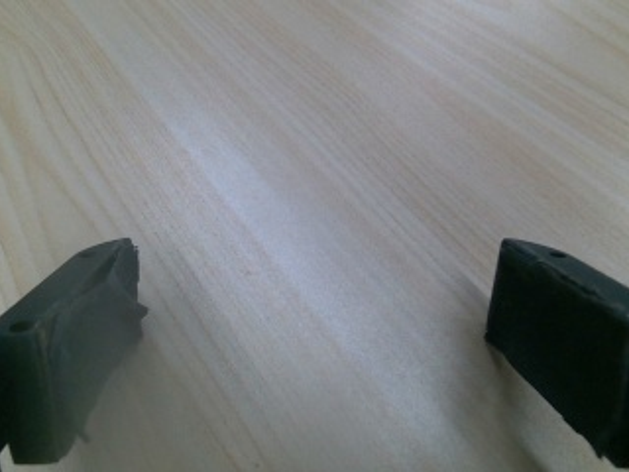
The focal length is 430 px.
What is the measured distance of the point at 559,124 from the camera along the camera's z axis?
0.464ft

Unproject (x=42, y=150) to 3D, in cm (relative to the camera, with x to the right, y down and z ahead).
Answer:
(-8.2, -2.6, 12.2)

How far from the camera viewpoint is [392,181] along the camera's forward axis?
0.413ft

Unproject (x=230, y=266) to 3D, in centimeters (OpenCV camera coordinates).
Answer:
(-2.2, 0.8, 10.9)

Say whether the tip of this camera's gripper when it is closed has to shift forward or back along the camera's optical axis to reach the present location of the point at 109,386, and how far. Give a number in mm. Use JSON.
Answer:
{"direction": "back", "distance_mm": 20}

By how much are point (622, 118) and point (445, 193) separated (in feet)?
0.223

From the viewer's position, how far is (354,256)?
0.113 metres

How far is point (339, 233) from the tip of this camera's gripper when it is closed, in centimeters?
1.2

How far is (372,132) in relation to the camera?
13.4cm

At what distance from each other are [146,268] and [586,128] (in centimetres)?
13.9

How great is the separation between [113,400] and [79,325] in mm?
34

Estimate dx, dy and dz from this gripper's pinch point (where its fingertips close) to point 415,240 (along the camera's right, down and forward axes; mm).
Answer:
(29, -5, 5)

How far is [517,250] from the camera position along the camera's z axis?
0.085 metres

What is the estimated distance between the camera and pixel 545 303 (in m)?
0.078

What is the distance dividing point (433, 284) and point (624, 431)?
0.051 m

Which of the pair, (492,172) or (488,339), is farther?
(492,172)

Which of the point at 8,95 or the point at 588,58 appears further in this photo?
the point at 588,58

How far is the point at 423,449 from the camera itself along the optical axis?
9.3 cm

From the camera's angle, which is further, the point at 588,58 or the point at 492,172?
the point at 588,58

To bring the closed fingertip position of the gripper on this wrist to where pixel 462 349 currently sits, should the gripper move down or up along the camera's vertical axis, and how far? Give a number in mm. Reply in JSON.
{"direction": "down", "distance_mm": 20}

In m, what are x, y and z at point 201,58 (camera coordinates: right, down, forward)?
(-0.039, -0.062, 0.145)

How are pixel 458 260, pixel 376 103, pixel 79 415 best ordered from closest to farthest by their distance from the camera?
pixel 79 415
pixel 458 260
pixel 376 103

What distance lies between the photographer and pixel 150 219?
0.373ft

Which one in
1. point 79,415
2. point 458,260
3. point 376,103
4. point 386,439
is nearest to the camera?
point 79,415

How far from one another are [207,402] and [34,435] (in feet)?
0.128

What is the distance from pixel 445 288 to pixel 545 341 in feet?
0.111

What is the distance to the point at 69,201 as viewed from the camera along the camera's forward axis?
11.4 cm
